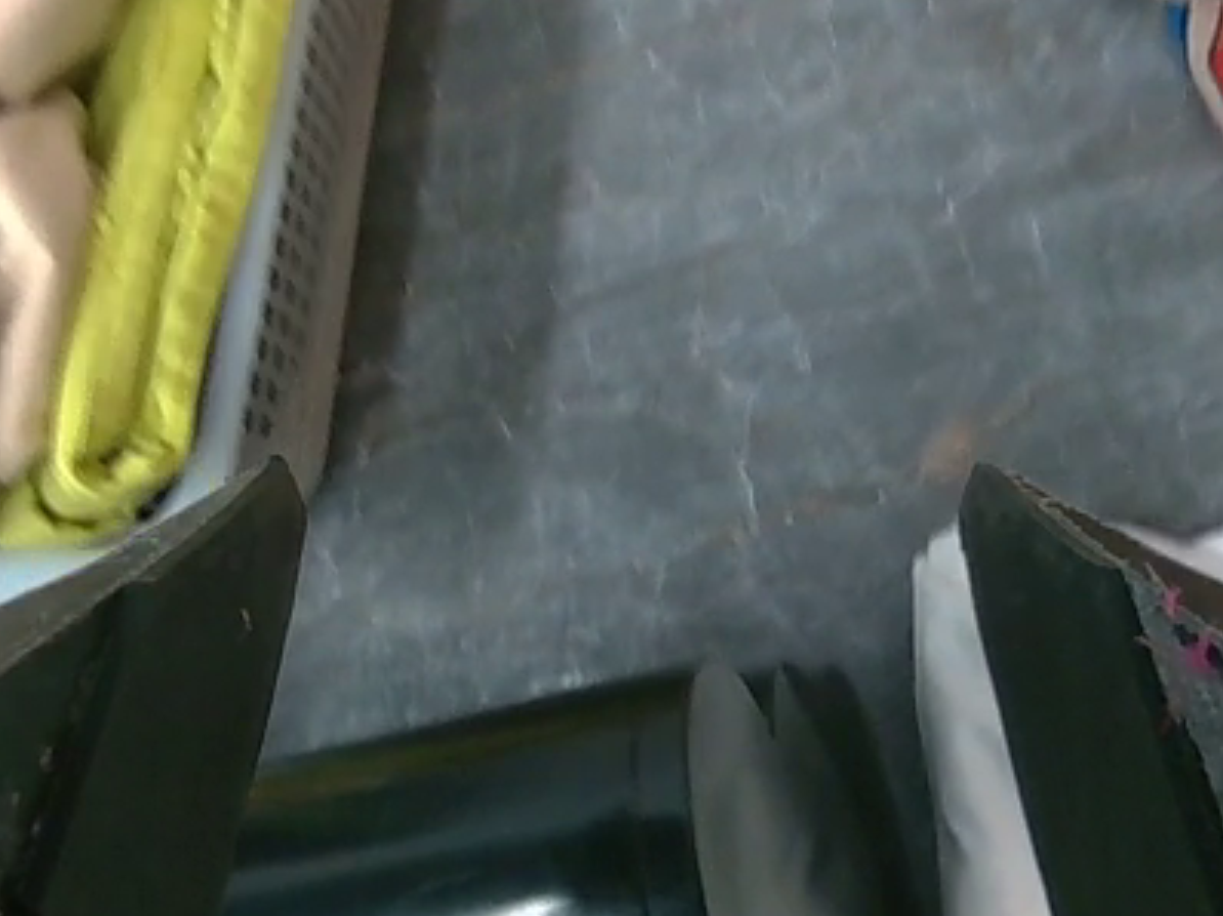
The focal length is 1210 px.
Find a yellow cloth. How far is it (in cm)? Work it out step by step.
Position in the image: (182, 99)
Endpoints: (105, 66), (272, 106)
Size in the image = √((272 - 105)² + (106 - 66)²) = 172 px
Actual size ≈ 4.8 cm
Distance = focal length × actual size / size in the image = 1210 × 4.8 / 172 = 33.8 cm
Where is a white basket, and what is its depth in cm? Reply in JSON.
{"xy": [278, 336], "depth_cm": 34.0}
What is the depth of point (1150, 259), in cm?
34.7
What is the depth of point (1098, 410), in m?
0.340
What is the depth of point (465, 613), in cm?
38.6
